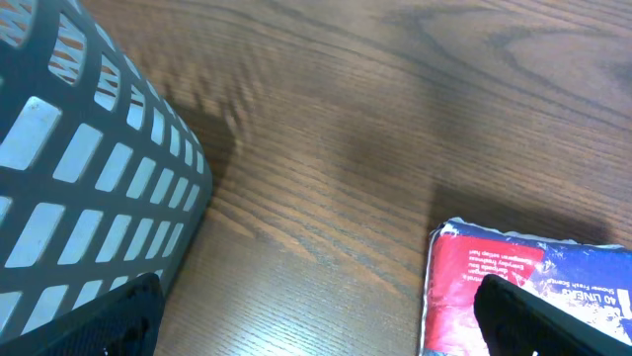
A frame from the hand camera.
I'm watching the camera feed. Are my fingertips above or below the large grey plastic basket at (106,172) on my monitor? Below.
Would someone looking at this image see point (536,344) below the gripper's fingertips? Yes.
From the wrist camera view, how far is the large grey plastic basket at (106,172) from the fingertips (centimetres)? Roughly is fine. Approximately 12 centimetres.
